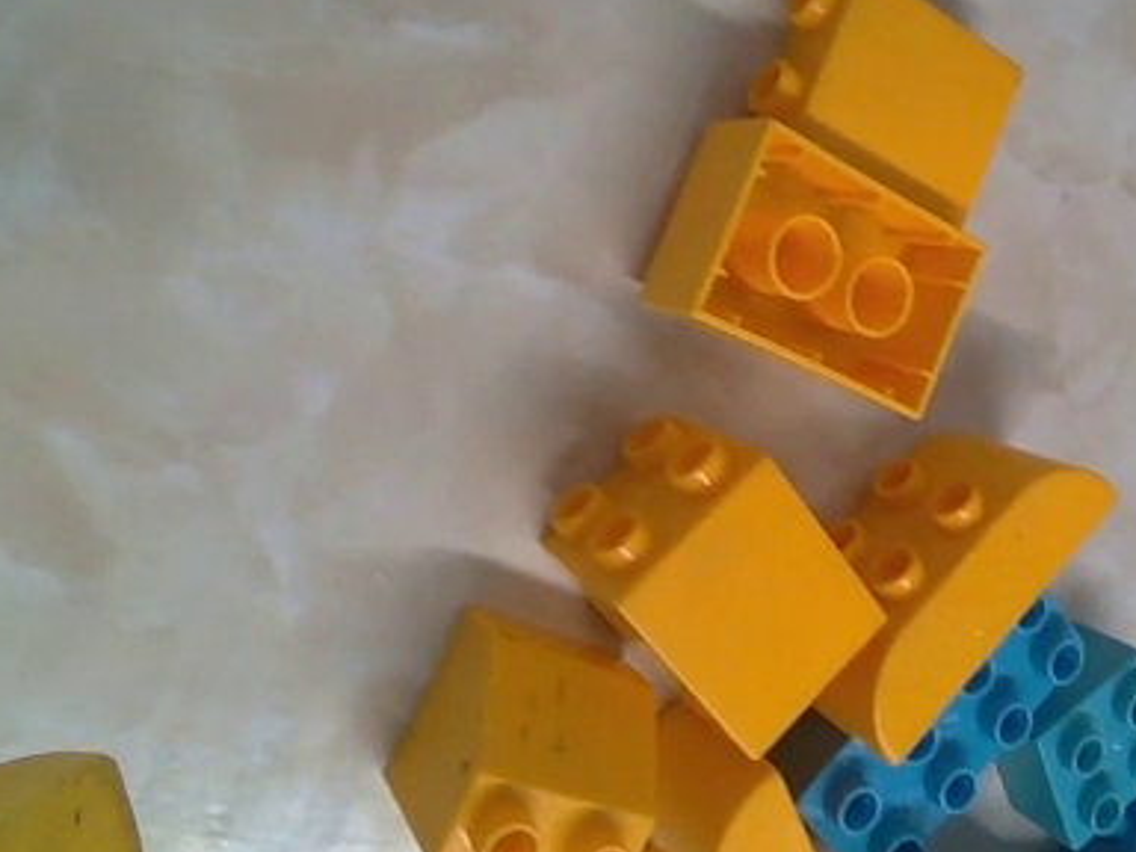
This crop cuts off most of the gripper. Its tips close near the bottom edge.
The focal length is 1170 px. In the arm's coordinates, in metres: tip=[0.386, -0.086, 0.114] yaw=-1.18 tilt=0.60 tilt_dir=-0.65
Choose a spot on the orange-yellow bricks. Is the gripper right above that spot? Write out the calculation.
Orange-yellow bricks: pixel (711, 581)
Going straight down, the gripper lands at: (383, 526)
Error right in the picture ~ 0.039 m
Error up in the picture ~ -0.005 m
Picture right, in the arm's axes = (cos(yaw), sin(yaw)) = (cos(-1.18), sin(-1.18)) = (0.381, -0.925)
Picture up, in the arm's axes = (-sin(yaw), cos(yaw)) = (0.925, 0.381)
Move = error right * picture right + error up * picture up = 0.039 * (0.381, -0.925) + (-0.005) * (0.925, 0.381) = (0.010, -0.038) m
New position = tip + move = (0.386, -0.086) + (0.010, -0.038) = (0.396, -0.124) m
Distance to move = sqrt(0.010**2 + (-0.038)**2) = 0.039 m
Lined up (within 0.02 m)? 0.039 >= 0.02, so no
